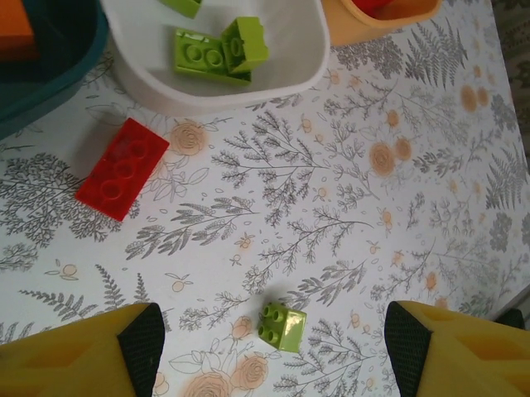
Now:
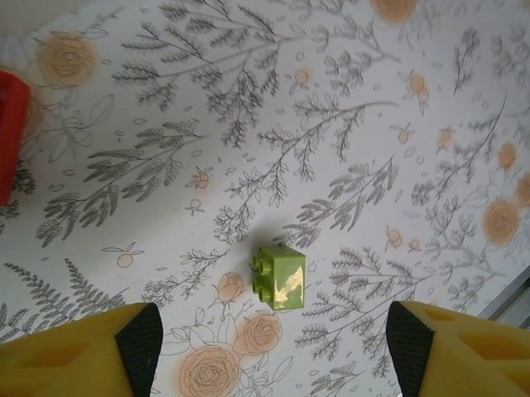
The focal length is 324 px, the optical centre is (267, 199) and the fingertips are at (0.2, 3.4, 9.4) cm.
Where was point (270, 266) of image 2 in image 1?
[282, 316]
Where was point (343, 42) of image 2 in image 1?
[350, 178]
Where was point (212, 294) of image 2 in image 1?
[228, 329]
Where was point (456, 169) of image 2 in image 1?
[400, 281]
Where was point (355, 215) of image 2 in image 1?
[334, 296]
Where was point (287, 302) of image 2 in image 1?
[287, 346]
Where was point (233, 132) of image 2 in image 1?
[273, 216]
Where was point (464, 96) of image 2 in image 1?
[412, 233]
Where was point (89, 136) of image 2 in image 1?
[185, 190]
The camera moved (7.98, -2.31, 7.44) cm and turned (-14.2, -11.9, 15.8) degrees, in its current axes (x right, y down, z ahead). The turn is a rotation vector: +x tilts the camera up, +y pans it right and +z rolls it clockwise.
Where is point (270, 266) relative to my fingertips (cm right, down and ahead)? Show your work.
Same point in image 1: (282, 316)
Lens distortion: small
Corrected for the turn = (282, 316) rotated by (14.2, 11.9, -15.8) degrees = (368, 217)
Disparity in x = 368 − 270 = 98 px
Pixels from centre = 368 − 267 = 101 px
Depth = (focal length × move right − pixels from centre × move ahead) / disparity = (324 × 7.98 − 101 × 7.44) / 98 = (2585.52 − 751.44) / 98 = 1834.08 / 98 = 18.7 cm
Right of the camera = (x − centre x) × depth / focal length = (270 − 267) × 18.7 / 324 = 0.2 cm
Down from the camera = (y − centre y) × depth / focal length = (266 − 199) × 18.7 / 324 = 3.9 cm
From the fingertips = (right, down, depth) − fingertips = (0.2, 3.9, 18.7) − (0.2, 3.4, 9.4) = (0.0, 0.5, 9.3) cm
If I closed now, would that point be between the fingertips? no
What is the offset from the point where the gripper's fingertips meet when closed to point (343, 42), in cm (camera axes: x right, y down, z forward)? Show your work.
Same point in image 1: (350, 178)
Lens distortion: small
Corrected for the turn = (350, 178) rotated by (14.2, 11.9, -15.8) degrees = (411, 54)
Disparity in x = 411 − 343 = 68 px
Pixels from centre = 411 − 267 = 144 px
Depth = (focal length × move right − pixels from centre × move ahead) / disparity = (324 × 7.98 − 144 × 7.44) / 68 = (2585.52 − 1071.36) / 68 = 1514.16 / 68 = 22.3 cm
Right of the camera = (x − centre x) × depth / focal length = (343 − 267) × 22.3 / 324 = 5.2 cm
Down from the camera = (y − centre y) × depth / focal length = (42 − 199) × 22.3 / 324 = -10.8 cm
From the fingertips = (right, down, depth) − fingertips = (5.2, -10.8, 22.3) − (0.2, 3.4, 9.4) = (5.0, -14.2, 12.9) cm
If I closed now, would that point be between the fingertips? no
